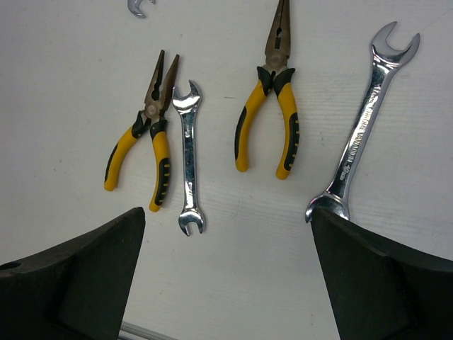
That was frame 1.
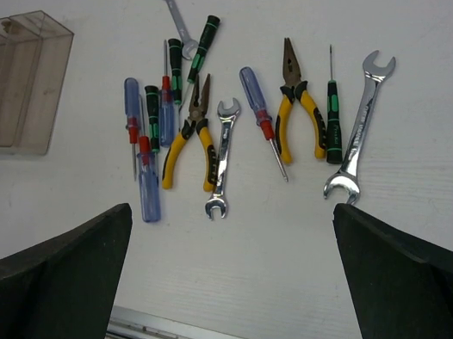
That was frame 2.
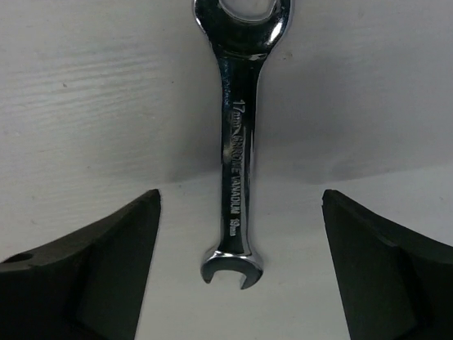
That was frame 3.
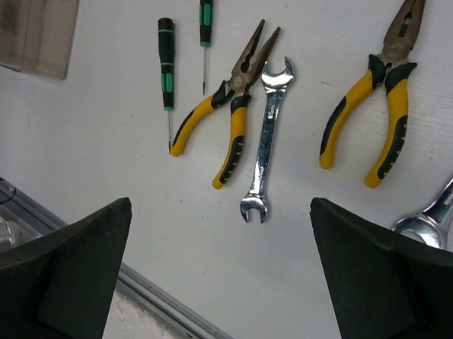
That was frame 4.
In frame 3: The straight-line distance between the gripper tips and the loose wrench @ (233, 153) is 22 millimeters.
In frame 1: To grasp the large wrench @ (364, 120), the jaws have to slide right.
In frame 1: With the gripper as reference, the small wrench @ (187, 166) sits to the left.
